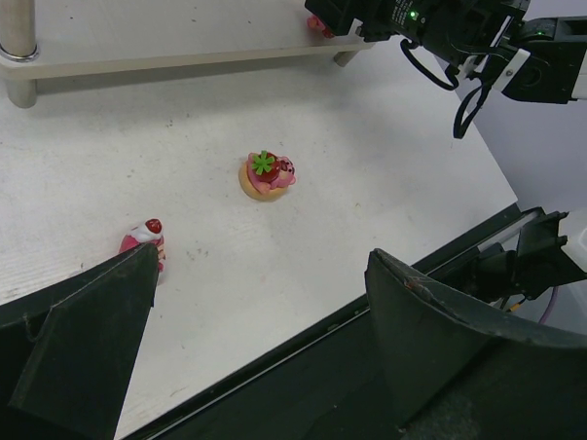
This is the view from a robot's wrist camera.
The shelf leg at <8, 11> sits 26.4 centimetres from the gripper's fingertips.
